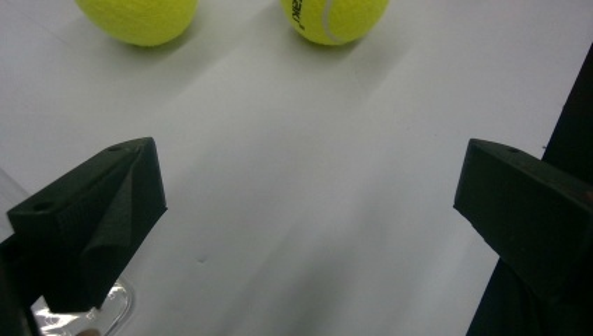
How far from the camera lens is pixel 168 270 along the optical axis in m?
0.134

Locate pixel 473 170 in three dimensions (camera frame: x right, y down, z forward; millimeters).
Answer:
(49, 1, 83)

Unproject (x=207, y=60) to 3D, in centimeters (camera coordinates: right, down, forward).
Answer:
(-5.5, -6.7, 18.9)

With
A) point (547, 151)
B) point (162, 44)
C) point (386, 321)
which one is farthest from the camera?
point (162, 44)

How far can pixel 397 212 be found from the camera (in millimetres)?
150

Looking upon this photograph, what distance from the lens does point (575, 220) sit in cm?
5.8

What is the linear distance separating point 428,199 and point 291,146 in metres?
0.076

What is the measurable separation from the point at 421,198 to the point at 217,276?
0.348 feet

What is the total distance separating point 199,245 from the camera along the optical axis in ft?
0.457

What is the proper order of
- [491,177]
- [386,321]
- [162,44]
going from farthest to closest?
[162,44] > [386,321] > [491,177]

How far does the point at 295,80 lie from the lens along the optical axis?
185 millimetres

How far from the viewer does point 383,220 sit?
148 millimetres

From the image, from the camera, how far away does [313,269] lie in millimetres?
137

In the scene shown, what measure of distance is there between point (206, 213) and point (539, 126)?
0.194m

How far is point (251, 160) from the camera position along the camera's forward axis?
0.160 meters

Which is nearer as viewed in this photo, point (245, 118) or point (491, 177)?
point (491, 177)

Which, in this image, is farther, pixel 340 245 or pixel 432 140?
pixel 432 140

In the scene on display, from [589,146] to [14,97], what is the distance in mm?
329

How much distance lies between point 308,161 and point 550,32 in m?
0.202

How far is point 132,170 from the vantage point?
2.83 inches

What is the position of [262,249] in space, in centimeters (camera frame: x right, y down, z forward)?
(-1.5, 3.8, 14.0)

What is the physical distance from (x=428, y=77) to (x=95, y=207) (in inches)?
7.50

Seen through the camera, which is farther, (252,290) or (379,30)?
(379,30)
